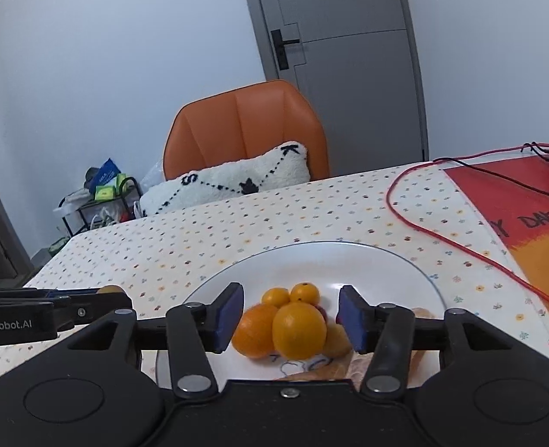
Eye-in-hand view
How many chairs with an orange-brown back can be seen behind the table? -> There is one chair with an orange-brown back.
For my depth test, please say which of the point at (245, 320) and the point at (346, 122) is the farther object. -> The point at (346, 122).
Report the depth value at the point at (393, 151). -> 183 centimetres.
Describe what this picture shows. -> A black robot gripper is in front of a white plate of round orange and yellow fruit and other items on a speckled table, with an orange-brown chair and a grey door behind.
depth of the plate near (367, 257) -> 27 centimetres.
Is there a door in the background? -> Yes, a grey one.
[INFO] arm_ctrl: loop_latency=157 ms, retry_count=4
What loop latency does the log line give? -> The loop latency is 157 ms.
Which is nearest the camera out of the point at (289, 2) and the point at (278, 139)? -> The point at (278, 139).
